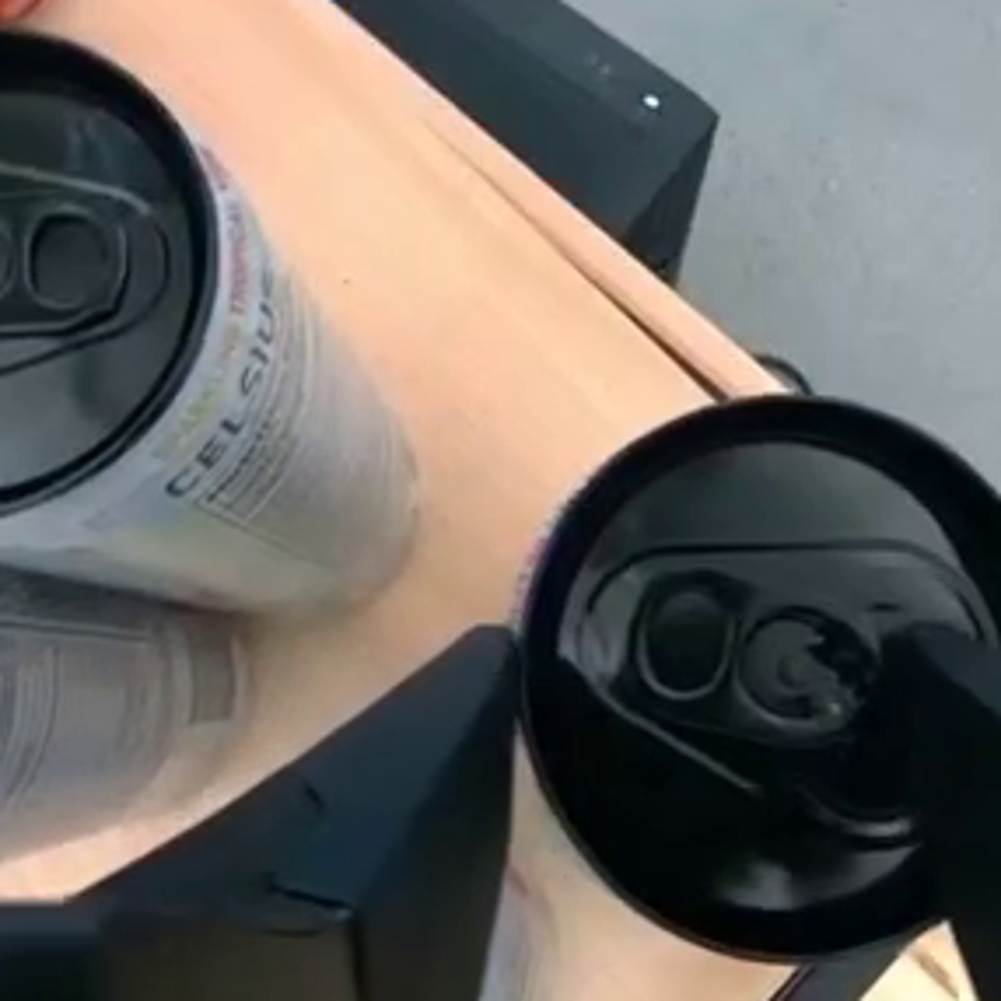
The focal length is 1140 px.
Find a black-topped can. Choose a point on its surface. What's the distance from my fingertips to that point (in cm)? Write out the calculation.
Where the fingertips would meet: at (723, 669), depth ≈ 10.9 cm
Black-topped can: at (19, 355), depth ≈ 11.9 cm
Forward = object depth - fingertip depth = 11.9 - 10.9 = 1.0 cm
Right of the fingertips ≈ -7.3 cm
Down from the fingertips ≈ -3.1 cm
Straight-line distance = √(forward² + right² + down²) = √(1.0² + (-7.3)² + (-3.1)²) = 8.0 cm
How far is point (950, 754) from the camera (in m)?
0.093
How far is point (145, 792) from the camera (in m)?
0.205
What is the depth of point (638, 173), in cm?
81.9
